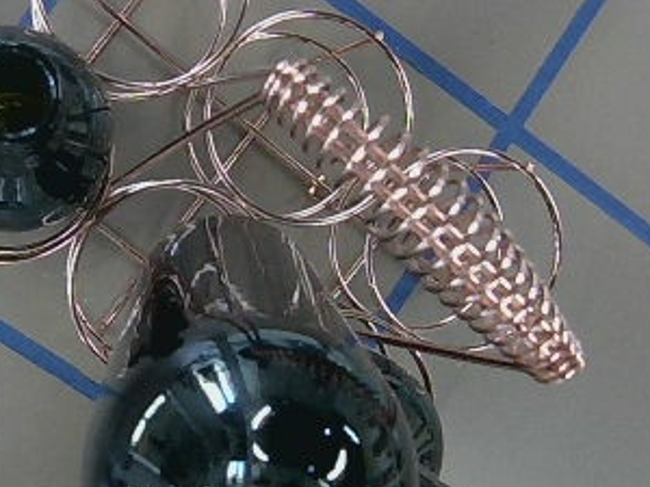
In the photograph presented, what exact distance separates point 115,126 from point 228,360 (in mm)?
324

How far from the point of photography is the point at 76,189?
0.34 metres

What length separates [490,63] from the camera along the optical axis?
55.5 cm

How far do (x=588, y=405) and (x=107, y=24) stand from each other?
335 millimetres

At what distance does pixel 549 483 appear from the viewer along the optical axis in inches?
22.79

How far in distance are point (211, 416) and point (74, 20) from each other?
350 millimetres

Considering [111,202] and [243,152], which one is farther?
[243,152]

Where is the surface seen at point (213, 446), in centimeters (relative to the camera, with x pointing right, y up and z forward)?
(-2.1, -3.9, 19.2)

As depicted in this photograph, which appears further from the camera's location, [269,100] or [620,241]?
[620,241]

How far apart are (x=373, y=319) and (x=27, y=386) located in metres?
0.18

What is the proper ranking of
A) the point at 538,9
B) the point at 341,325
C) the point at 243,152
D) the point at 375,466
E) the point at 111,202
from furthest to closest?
the point at 538,9 → the point at 243,152 → the point at 111,202 → the point at 341,325 → the point at 375,466

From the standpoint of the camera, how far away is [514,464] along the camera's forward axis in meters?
0.57

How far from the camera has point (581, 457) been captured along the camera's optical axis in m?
0.58

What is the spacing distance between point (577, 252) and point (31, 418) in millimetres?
309

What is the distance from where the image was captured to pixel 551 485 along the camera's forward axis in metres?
0.58

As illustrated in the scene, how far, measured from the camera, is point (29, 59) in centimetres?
25.1

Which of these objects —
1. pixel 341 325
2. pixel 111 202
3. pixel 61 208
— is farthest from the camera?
pixel 111 202

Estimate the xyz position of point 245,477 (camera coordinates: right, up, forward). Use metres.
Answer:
(-0.015, -0.044, 0.186)

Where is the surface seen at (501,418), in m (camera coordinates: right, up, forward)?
(0.097, -0.097, 0.569)

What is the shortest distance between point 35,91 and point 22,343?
0.903ft

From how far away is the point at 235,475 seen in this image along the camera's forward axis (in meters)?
0.19

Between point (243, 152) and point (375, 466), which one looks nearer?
point (375, 466)

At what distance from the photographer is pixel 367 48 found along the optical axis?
536 mm
